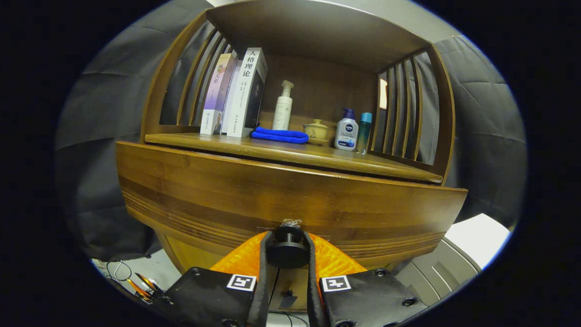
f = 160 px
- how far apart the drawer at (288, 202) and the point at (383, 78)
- 22.6 inches.
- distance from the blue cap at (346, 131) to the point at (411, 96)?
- 8.7 inches.
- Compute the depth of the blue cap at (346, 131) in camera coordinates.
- 16.8 inches.
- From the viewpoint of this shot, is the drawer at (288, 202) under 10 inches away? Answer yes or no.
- Yes.
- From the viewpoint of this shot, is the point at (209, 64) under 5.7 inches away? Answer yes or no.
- No.
